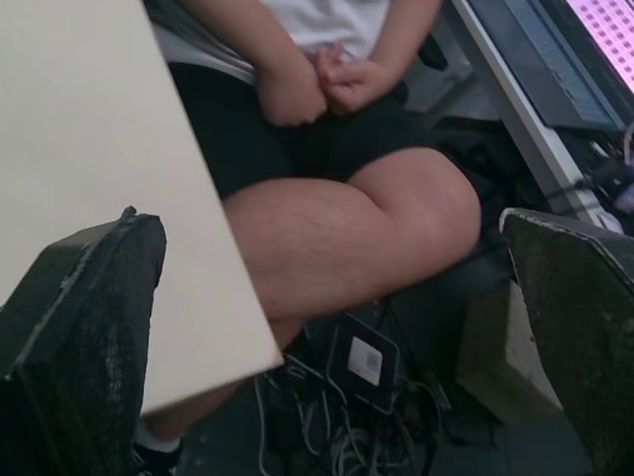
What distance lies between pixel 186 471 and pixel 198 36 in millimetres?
728

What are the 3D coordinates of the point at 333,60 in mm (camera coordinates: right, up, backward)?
(21, 240, -659)

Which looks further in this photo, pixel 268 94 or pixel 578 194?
pixel 578 194

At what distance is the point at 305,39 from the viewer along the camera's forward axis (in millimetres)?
664

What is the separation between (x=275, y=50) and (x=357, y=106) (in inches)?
5.92

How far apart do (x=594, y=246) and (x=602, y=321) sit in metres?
0.011

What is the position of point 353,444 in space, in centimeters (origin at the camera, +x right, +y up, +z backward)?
(7.9, -45.6, -110.1)

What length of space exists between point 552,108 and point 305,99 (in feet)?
1.505

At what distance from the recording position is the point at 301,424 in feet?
3.447

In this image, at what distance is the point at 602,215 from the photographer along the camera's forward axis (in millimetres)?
729

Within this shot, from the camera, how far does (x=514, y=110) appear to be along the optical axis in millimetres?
808

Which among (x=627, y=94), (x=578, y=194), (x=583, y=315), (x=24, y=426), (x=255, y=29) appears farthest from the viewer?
(x=627, y=94)

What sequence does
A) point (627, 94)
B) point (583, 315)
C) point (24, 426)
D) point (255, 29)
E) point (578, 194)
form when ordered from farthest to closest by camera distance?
1. point (627, 94)
2. point (578, 194)
3. point (255, 29)
4. point (583, 315)
5. point (24, 426)

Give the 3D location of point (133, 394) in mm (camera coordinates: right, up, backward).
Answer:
(-30, -26, -80)

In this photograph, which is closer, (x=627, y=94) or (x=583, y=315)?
(x=583, y=315)

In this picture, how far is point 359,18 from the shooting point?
0.678 metres

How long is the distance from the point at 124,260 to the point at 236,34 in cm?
53.1

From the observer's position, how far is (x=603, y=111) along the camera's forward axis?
960 mm

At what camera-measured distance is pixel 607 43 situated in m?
1.059

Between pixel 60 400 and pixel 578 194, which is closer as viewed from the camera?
pixel 60 400

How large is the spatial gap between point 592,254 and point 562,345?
18 millimetres

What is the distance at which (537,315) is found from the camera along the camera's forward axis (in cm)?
9.3

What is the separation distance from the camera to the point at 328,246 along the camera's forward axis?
1.433ft
